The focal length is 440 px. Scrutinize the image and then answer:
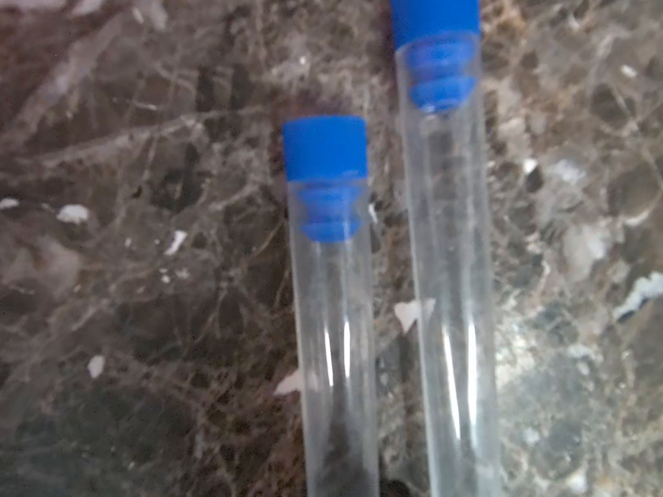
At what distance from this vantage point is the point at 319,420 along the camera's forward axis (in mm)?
92

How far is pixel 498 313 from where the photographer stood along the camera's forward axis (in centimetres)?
9.6

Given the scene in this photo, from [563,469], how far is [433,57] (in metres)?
0.091

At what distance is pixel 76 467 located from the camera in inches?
3.64

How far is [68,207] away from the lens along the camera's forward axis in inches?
3.41

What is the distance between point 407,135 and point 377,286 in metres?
0.030

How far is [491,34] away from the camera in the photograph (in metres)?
0.089

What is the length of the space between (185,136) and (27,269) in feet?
0.130

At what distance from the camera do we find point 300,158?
0.270 feet

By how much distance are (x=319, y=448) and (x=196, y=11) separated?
8.6cm

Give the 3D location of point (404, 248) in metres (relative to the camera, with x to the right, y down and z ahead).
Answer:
(0.015, 0.000, 0.092)

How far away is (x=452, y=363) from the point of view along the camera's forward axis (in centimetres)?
9.3

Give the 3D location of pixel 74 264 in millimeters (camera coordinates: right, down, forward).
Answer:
(-51, 3, 88)

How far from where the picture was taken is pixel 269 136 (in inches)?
3.47

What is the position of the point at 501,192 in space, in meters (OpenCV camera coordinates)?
(0.036, -0.011, 0.093)

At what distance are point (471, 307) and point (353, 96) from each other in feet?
0.156

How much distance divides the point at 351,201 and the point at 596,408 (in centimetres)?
7.4

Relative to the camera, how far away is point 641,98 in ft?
0.307
